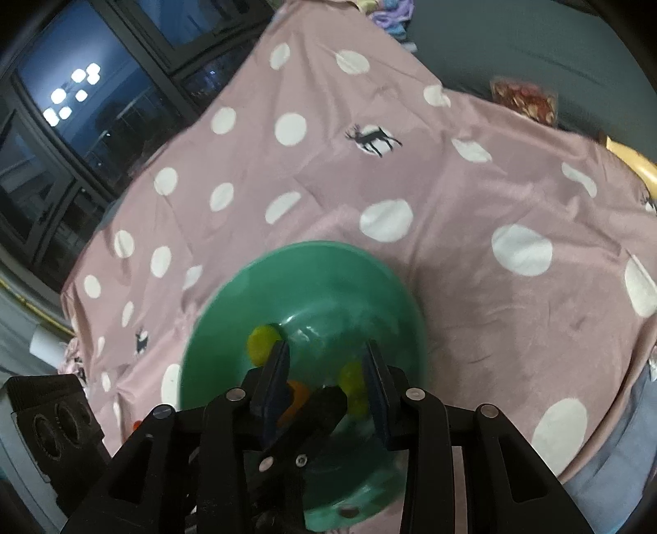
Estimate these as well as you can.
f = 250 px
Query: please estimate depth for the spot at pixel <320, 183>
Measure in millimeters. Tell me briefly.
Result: Close to 377 mm.
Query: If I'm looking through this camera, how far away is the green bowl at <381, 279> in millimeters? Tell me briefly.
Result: Roughly 165 mm.
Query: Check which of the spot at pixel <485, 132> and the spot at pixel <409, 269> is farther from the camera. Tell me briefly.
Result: The spot at pixel <485, 132> is deeper.
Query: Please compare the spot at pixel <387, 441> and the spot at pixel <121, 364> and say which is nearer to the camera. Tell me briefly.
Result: The spot at pixel <387, 441> is closer to the camera.
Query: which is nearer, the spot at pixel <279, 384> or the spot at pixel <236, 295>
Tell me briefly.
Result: The spot at pixel <279, 384> is the nearer one.
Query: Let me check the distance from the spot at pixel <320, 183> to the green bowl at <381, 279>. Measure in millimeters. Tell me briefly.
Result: About 265 mm.
